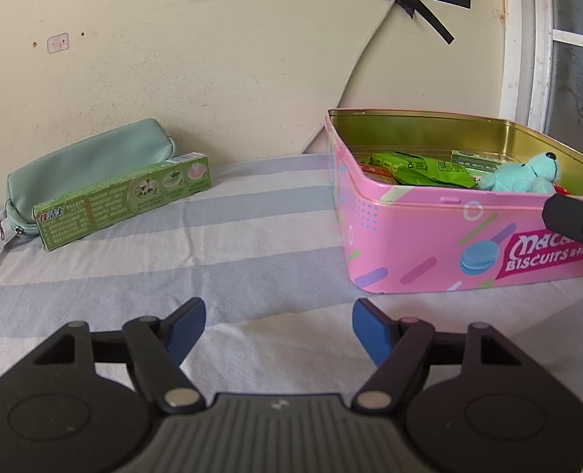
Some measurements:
Figure out the depth difference between the point at (499,15) and the closer point at (542,201)
Tell me briefly.
25.9 cm.

Figure out the depth difference between the point at (278,171) and the closer point at (182,261)
Tell me briefly.
16.4 cm.

Figure out the depth difference between the point at (290,293) and the closer point at (506,391)
Tell me briefly.
14.6 cm.

So is the point at (293,348) further from the camera than 37 cm, would you say?
no

